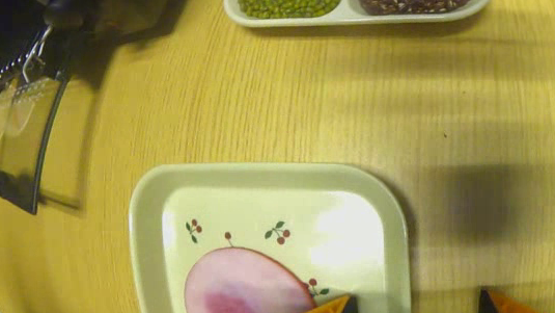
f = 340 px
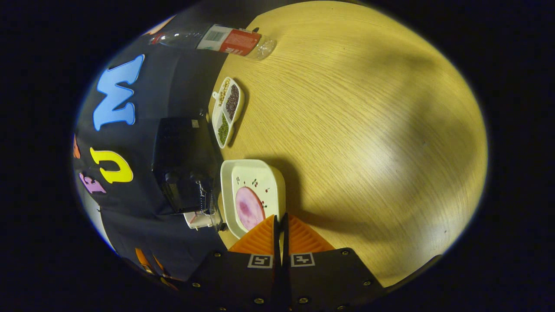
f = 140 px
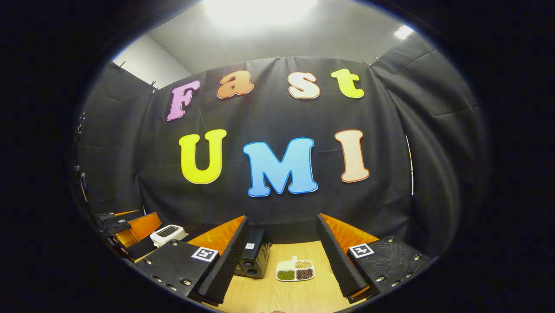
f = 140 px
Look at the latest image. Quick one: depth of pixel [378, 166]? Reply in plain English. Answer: Seen from the camera, pixel [378, 166] lies at a depth of 22.2 inches.
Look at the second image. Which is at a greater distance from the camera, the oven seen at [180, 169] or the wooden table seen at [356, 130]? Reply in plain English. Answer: Of the two, the oven seen at [180, 169] and the wooden table seen at [356, 130], the farther is the oven.
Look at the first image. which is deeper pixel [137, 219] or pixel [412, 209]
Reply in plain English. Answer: Of pixel [137, 219] and pixel [412, 209], the more remote from the camera is pixel [137, 219].
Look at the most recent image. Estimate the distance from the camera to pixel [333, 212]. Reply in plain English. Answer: From the lens, pixel [333, 212] is about 22.7 inches away.
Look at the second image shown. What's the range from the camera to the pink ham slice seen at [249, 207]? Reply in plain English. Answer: The camera depth at the pink ham slice seen at [249, 207] is 7.8 inches.
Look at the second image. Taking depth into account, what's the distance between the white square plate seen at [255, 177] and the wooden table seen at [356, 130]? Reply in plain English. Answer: The distance separating the white square plate seen at [255, 177] and the wooden table seen at [356, 130] is roughly 5.6 inches.
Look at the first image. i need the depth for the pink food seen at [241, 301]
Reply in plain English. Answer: The pink food seen at [241, 301] is at a depth of 6.0 inches.
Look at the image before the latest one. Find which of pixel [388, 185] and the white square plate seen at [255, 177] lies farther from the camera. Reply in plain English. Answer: Of pixel [388, 185] and the white square plate seen at [255, 177], the one with the larger depth is the white square plate seen at [255, 177].
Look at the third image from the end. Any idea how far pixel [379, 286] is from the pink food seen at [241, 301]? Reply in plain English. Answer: The distance separating pixel [379, 286] and the pink food seen at [241, 301] is roughly 2.7 inches.
